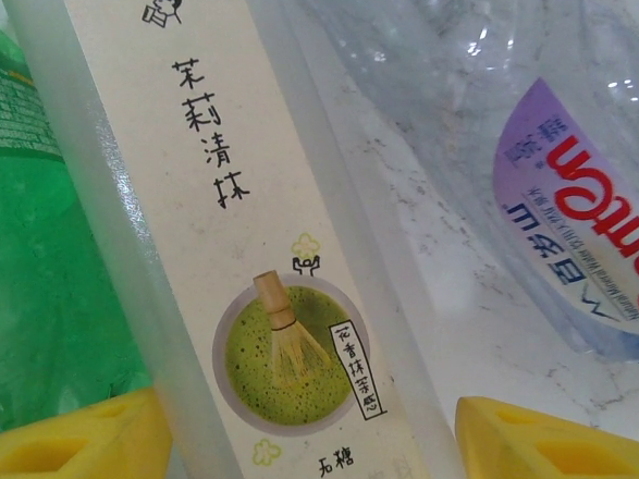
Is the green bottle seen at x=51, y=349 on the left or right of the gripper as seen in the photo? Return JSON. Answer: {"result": "left"}
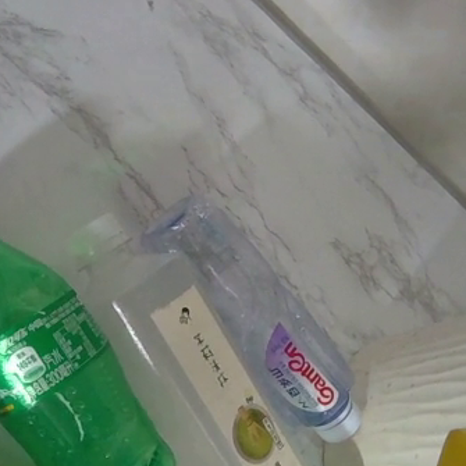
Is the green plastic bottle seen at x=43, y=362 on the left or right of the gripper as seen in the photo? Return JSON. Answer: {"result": "left"}
